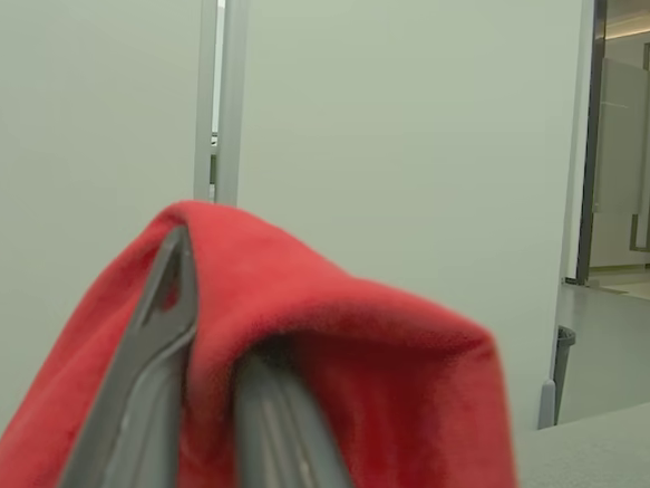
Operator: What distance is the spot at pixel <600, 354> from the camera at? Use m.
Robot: It's 3.099 m away.
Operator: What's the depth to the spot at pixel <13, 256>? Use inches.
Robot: Approximately 27.3 in.
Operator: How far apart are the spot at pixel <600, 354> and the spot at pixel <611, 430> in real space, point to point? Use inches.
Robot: That's roughly 94.5 in.
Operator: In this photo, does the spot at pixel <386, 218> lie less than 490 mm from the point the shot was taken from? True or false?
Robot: false
